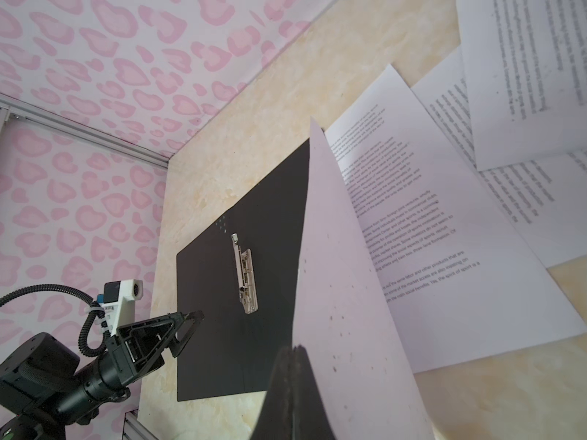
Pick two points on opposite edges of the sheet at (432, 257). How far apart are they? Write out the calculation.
Actual size ≈ 29.5 cm
Endpoints: (334, 122), (502, 352)
Size in pixels = √((502 − 334)² + (352 − 122)²) = 285 px
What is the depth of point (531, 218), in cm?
19.5
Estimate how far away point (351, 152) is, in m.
0.324
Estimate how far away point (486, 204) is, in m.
0.216
